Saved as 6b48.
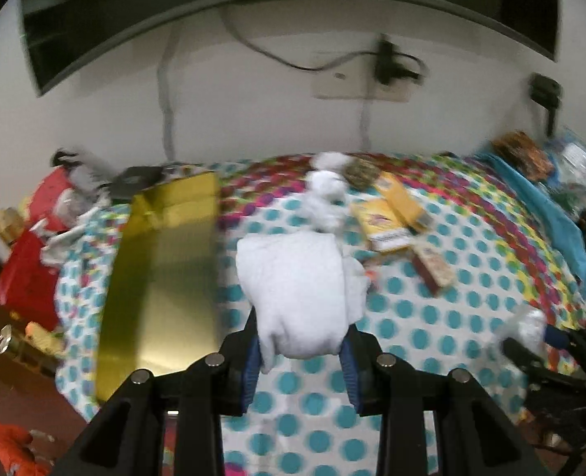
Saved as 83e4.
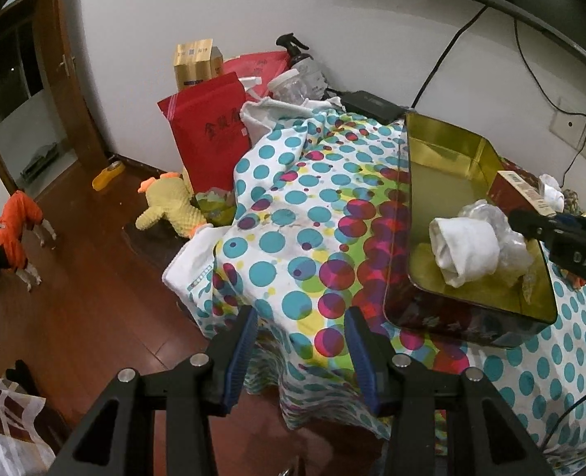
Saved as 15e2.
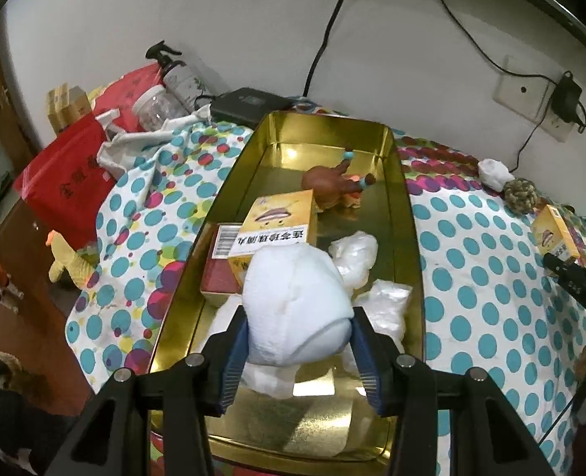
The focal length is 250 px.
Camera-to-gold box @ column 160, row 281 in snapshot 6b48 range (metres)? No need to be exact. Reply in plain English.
I'd say 0.31 metres.

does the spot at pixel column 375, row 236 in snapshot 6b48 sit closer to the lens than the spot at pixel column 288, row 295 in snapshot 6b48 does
no

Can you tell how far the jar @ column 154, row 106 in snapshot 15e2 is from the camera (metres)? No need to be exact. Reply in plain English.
Around 0.33 metres.

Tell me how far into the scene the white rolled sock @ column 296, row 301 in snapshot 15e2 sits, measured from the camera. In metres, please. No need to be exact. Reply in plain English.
0.11 metres from the camera.

